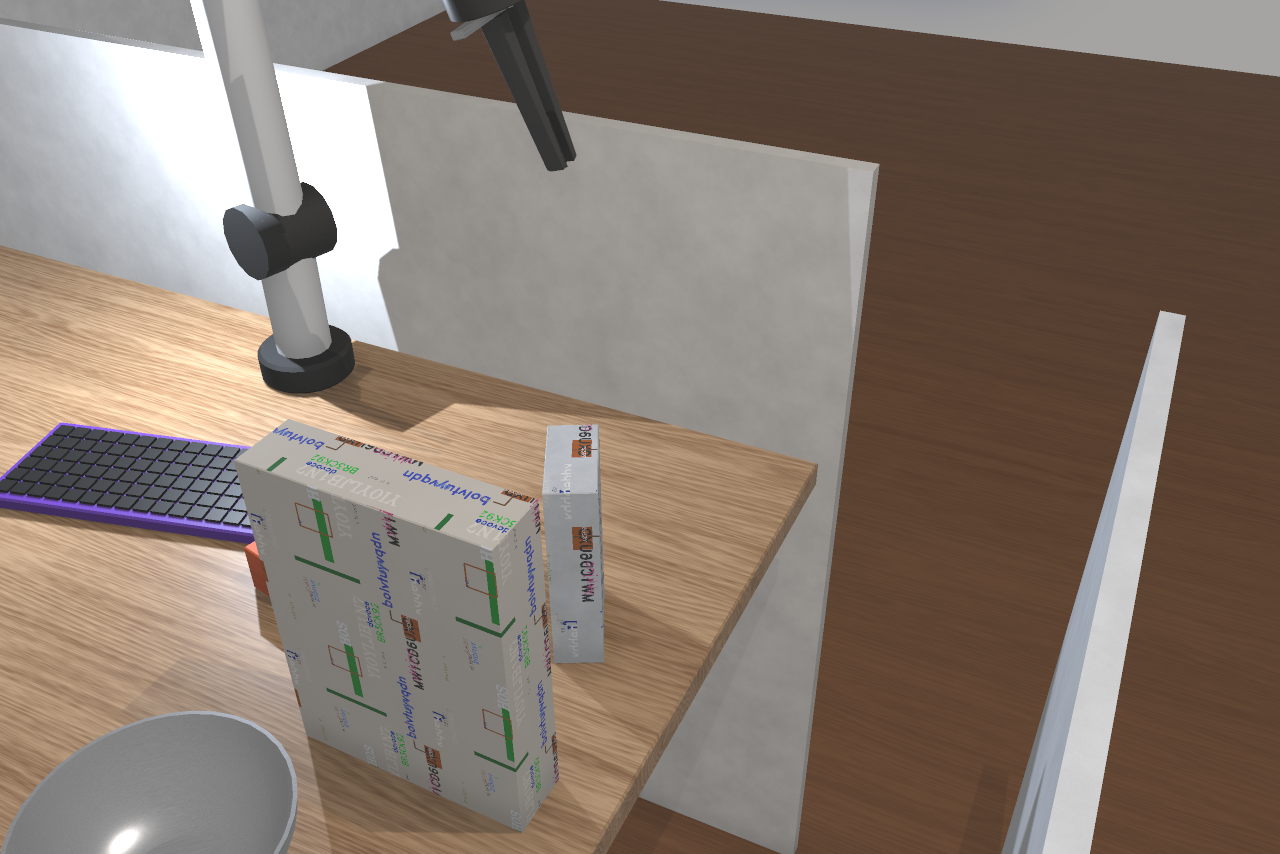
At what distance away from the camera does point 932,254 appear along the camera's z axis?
317.5 centimetres

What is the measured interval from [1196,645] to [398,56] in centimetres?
379.9

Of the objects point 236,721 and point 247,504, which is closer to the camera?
point 247,504

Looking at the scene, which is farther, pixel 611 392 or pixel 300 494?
pixel 611 392

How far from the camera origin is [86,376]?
132.1 centimetres

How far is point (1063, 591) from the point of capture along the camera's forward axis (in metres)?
2.078

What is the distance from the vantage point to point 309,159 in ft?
4.359

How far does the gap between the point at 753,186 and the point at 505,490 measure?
1.671 ft

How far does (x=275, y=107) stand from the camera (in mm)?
1143

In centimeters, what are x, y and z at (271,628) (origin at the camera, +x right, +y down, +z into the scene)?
(-31.8, 17.4, 98.9)

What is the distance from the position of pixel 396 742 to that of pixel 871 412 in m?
1.868

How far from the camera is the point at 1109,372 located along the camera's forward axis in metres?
2.676

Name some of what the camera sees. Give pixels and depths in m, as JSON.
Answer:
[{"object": "box", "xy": [409, 615], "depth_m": 0.739}]

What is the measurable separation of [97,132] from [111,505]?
60.8 cm

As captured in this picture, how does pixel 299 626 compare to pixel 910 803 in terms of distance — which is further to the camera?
pixel 910 803

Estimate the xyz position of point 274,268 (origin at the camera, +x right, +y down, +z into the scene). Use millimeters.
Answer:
(-382, -166, 1196)

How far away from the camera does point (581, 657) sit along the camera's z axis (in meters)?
0.949

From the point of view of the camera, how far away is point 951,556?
2.158 m
